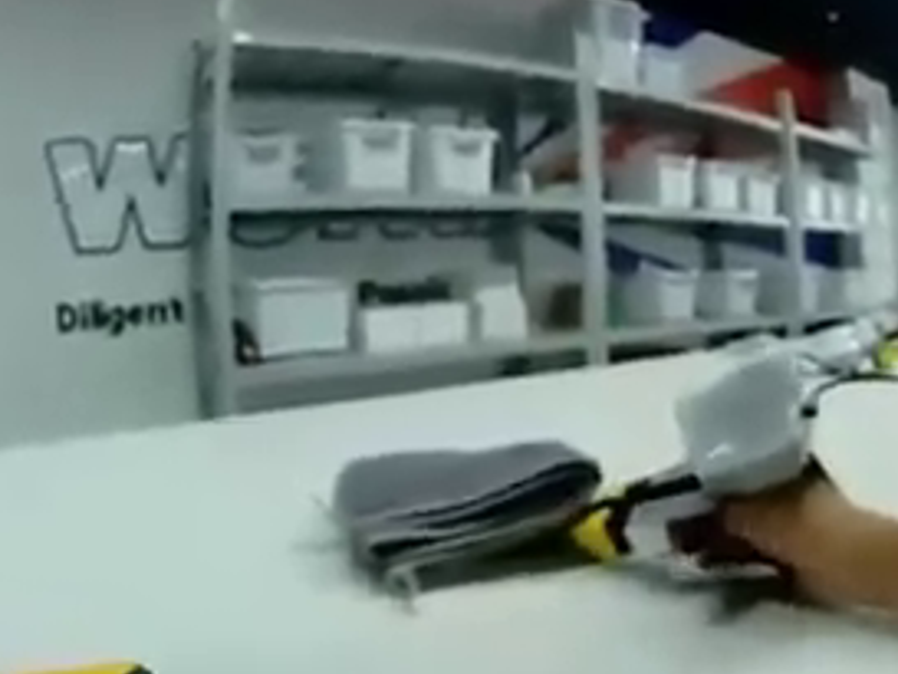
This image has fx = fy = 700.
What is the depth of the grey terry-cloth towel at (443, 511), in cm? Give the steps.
Real size: about 17.6 cm
Edges: (342, 526), (596, 490)
Size in the image = sqrt((596 - 342)^2 + (526 - 490)^2) = 257 px
Depth = focal length * real size / size in the image = 700 * 17.6 / 257 = 47.9 cm
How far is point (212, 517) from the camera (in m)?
0.579
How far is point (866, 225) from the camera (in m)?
4.452
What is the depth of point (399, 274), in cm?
305.1
